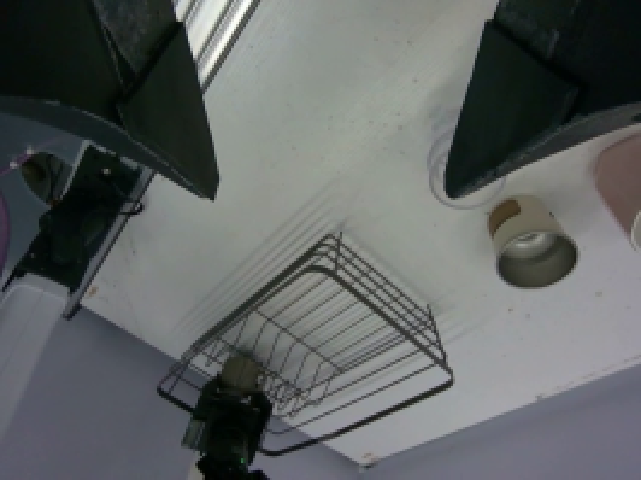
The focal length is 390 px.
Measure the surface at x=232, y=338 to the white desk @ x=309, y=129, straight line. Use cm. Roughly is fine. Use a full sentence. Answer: Going straight from the surface at x=232, y=338 to the white desk @ x=309, y=129 covers 41 centimetres.
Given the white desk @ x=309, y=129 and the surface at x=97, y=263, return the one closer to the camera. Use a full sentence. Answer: Of the white desk @ x=309, y=129 and the surface at x=97, y=263, the lower depth value goes to the white desk @ x=309, y=129.
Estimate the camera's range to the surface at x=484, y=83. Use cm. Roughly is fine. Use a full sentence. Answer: Seen from the camera, the surface at x=484, y=83 lies at a depth of 12 centimetres.
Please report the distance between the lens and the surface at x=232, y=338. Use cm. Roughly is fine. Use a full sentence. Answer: The picture puts the surface at x=232, y=338 at a depth of 69 centimetres.
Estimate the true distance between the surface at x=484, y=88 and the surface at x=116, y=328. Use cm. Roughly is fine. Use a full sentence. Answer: The surface at x=116, y=328 lies at a distance from the surface at x=484, y=88 of about 82 centimetres.
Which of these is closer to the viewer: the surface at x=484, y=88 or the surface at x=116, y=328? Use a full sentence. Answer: Of the surface at x=484, y=88 and the surface at x=116, y=328, the lower depth value goes to the surface at x=484, y=88.
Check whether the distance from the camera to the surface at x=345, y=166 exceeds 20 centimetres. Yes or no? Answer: yes
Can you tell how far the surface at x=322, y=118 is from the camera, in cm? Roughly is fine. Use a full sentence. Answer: The distance from the camera to the surface at x=322, y=118 comes out to 43 centimetres.
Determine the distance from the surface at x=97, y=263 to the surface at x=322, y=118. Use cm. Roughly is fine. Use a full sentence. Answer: The vector from the surface at x=97, y=263 to the surface at x=322, y=118 has a length of 45 centimetres.
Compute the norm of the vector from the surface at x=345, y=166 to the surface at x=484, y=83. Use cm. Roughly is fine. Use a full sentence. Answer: The surface at x=345, y=166 and the surface at x=484, y=83 sit about 34 centimetres from each other.
